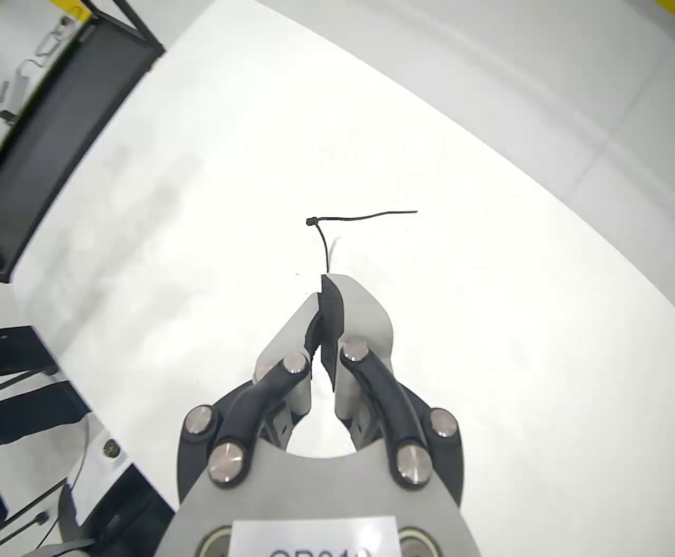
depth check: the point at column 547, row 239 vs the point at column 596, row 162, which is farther The point at column 596, row 162
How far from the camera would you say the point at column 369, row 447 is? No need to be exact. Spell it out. Six centimetres
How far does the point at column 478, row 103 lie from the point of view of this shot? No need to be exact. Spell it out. Ninety-one centimetres
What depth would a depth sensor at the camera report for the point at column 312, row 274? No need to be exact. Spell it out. Thirty centimetres
